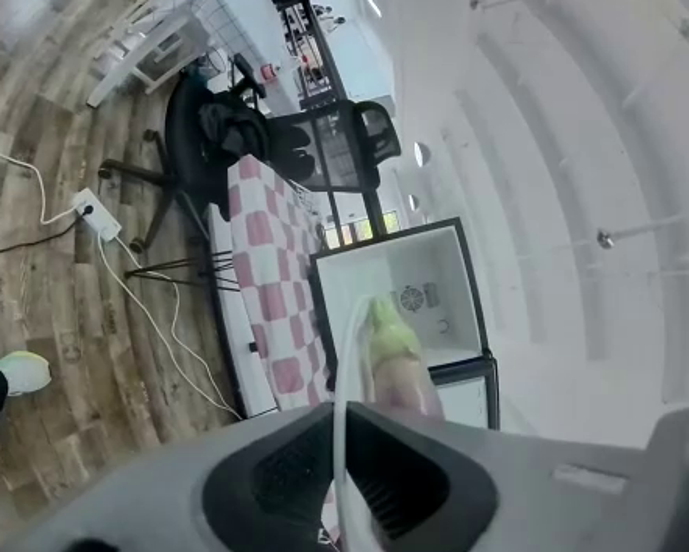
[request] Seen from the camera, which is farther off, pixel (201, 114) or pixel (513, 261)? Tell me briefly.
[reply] That's pixel (513, 261).
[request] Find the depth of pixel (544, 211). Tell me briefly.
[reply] 3.24 m, roughly.
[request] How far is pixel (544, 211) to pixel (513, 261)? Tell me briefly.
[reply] 1.32 m or so.
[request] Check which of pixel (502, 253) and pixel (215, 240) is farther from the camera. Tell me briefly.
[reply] It would be pixel (502, 253).
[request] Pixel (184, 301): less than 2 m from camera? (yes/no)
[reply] yes
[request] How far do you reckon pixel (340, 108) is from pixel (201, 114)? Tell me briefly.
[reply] ~0.71 m
